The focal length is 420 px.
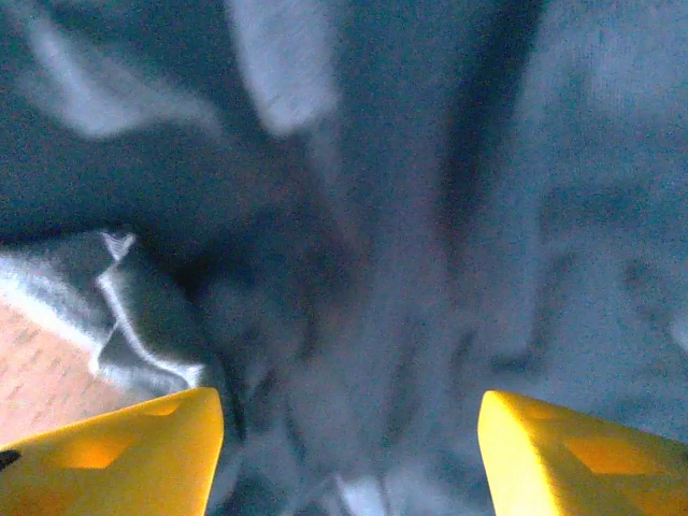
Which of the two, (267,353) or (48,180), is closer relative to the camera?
(48,180)

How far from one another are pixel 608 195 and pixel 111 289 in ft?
0.47

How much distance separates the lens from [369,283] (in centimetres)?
12.8

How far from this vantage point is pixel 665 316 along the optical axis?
13.9 cm

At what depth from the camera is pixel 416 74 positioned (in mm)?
101

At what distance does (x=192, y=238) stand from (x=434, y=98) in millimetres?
74

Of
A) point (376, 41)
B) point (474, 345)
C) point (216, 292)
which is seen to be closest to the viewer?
point (376, 41)

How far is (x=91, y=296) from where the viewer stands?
0.12 metres

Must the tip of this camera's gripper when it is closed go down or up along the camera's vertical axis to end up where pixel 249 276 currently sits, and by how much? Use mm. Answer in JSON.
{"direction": "up", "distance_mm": 29}

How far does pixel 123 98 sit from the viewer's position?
0.317ft

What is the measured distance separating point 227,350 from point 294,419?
0.04m

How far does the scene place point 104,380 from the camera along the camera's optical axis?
13.4 centimetres

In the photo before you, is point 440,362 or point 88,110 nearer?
point 88,110

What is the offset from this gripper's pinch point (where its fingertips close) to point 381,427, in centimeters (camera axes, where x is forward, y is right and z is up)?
(6.5, 1.3, -3.0)

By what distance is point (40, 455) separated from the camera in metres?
0.06

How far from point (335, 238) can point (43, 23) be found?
0.08m

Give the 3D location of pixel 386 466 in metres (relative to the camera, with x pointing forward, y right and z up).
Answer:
(0.170, 0.017, -0.085)

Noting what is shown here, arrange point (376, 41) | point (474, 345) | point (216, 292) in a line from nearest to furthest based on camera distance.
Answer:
point (376, 41), point (216, 292), point (474, 345)

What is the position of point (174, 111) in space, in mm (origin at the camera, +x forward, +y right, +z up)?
(99, -40, 35)

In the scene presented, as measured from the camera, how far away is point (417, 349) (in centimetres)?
14.2

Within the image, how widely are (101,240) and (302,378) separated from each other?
7.4 centimetres

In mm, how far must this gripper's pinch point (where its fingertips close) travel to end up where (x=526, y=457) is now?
38

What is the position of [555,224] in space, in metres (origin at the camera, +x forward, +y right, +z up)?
(0.125, 0.063, 0.010)

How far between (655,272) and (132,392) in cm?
17.0

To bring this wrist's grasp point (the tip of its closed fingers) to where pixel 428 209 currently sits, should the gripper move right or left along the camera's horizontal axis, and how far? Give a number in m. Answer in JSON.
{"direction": "right", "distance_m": 0.023}

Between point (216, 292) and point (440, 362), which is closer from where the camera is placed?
point (216, 292)

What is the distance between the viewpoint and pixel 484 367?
0.488ft
